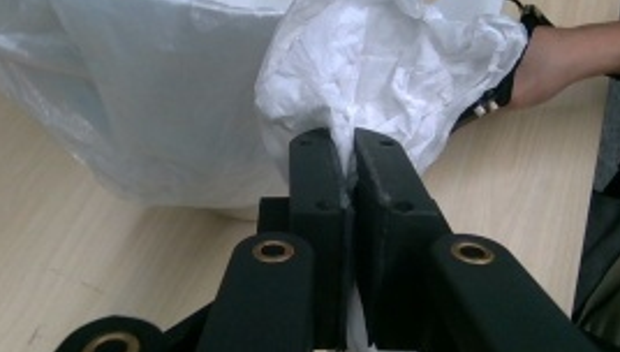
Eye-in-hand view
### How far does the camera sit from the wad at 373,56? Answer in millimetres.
136 millimeters

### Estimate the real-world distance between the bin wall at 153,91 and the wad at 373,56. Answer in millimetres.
100 millimeters

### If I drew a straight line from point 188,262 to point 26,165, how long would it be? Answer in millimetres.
156 millimeters

